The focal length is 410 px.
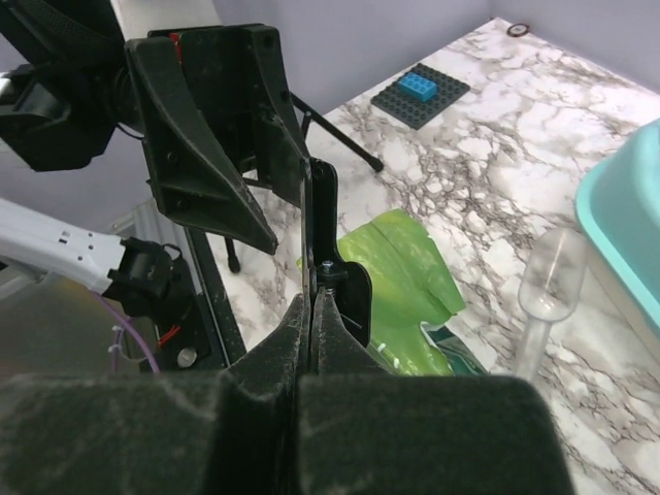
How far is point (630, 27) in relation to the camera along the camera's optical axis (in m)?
0.593

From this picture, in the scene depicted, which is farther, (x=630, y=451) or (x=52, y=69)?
(x=630, y=451)

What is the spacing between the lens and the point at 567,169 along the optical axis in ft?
1.870

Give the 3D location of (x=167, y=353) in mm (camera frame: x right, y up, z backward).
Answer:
(-243, -152, -592)

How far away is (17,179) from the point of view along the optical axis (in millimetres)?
676

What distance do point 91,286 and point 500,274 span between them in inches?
20.23

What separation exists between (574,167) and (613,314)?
22.3cm

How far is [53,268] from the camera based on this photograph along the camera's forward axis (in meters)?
0.474

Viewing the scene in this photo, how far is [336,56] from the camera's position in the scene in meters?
0.761

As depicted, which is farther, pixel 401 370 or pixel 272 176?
pixel 401 370

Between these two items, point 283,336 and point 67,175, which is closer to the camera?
point 283,336

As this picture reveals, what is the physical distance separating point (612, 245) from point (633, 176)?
74mm

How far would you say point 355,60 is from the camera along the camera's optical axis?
0.781 meters

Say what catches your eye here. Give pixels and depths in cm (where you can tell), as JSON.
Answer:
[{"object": "clear plastic scoop", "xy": [547, 294]}, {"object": "thin black clip", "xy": [324, 222], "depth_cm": 15.3}]

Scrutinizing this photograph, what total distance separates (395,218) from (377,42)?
53.6 centimetres

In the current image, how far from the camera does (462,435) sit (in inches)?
1.22

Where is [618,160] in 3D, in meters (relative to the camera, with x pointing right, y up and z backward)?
(0.270, 0.084, -0.378)

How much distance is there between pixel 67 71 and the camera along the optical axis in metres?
0.259
